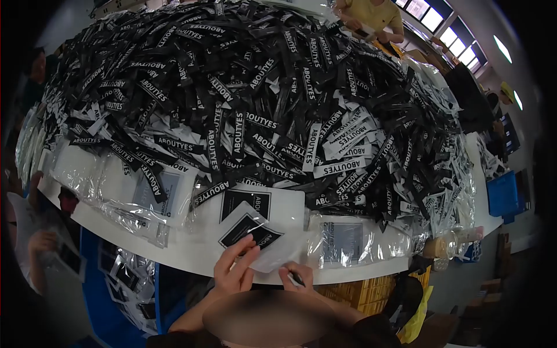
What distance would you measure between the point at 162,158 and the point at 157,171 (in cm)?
2.9

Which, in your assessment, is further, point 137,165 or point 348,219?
point 348,219

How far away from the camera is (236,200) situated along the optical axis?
1.216ft

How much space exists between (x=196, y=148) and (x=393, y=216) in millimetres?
461

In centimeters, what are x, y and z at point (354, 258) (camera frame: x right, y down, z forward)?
(17.4, 18.8, 33.4)

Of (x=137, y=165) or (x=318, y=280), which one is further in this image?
(x=318, y=280)

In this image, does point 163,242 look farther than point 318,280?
No

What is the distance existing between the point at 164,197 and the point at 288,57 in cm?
40.0

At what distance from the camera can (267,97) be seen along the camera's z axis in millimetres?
371

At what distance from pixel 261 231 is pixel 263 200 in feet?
0.229

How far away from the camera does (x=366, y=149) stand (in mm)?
372

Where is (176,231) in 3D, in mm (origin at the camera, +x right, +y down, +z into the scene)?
(-212, 124, 324)

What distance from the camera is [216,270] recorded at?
9.49 inches

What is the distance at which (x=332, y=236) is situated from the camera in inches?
13.89

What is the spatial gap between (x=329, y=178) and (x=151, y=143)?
398 millimetres

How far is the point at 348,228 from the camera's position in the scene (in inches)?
14.13

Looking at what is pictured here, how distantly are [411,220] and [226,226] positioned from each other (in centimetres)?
46.0

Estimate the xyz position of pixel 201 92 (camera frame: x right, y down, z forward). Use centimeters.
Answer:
(-14.9, -16.2, 30.7)

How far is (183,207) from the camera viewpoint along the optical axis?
0.300 metres

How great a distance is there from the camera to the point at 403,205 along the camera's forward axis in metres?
0.344

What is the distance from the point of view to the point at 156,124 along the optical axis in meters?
0.313
